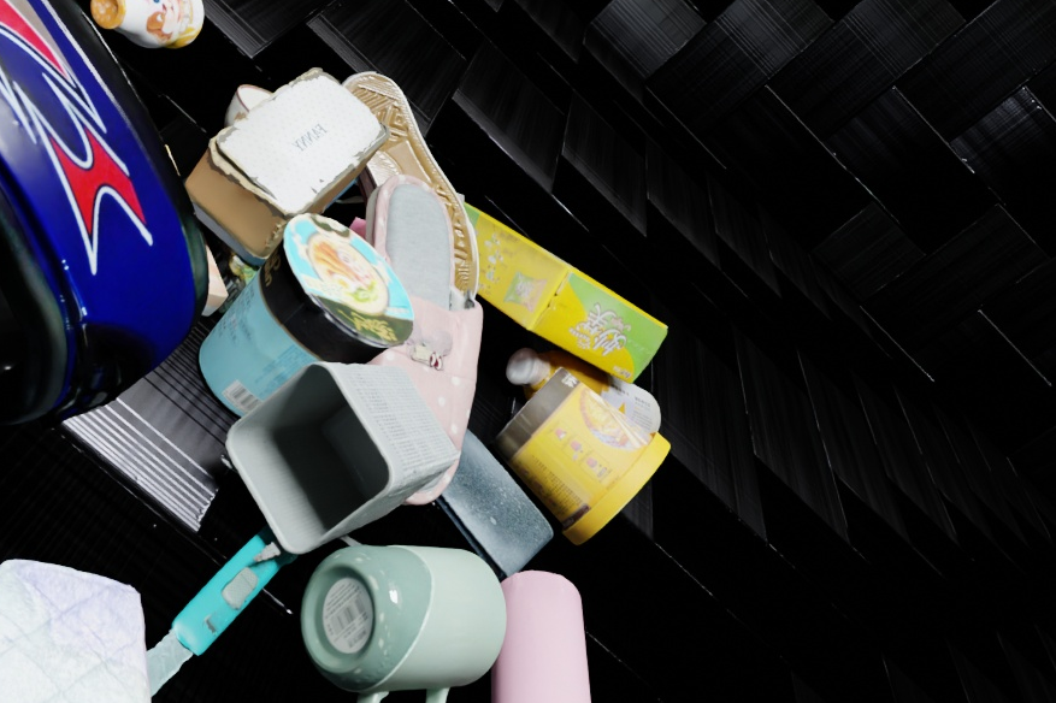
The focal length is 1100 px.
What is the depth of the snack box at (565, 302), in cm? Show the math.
Edge pixels: (464, 209), (666, 333)
True size parallel to the image plane ≈ 23.3 cm
Size in the image = √((666 - 464)² + (333 - 209)²) = 237 px
Distance = focal length × true size / size in the image = 1100 × 23.3 / 237 = 108.1 cm
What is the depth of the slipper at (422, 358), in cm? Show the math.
Edge pixels: (409, 175), (436, 497)
True size parallel to the image plane ≈ 24.4 cm
Size in the image = √((436 - 409)² + (497 - 175)²) = 323 px
Distance = focal length × true size / size in the image = 1100 × 24.4 / 323 = 83.1 cm
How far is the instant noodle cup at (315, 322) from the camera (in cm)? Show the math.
Edge pixels: (199, 370), (393, 270)
True size parallel to the image plane ≈ 14.8 cm
Size in the image = √((393 - 199)² + (370 - 270)²) = 218 px
Distance = focal length × true size / size in the image = 1100 × 14.8 / 218 = 74.7 cm
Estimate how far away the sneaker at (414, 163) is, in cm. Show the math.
Edge pixels: (348, 77), (471, 299)
True size parallel to the image plane ≈ 23.6 cm
Size in the image = √((471 - 348)² + (299 - 77)²) = 254 px
Distance = focal length × true size / size in the image = 1100 × 23.6 / 254 = 102.2 cm
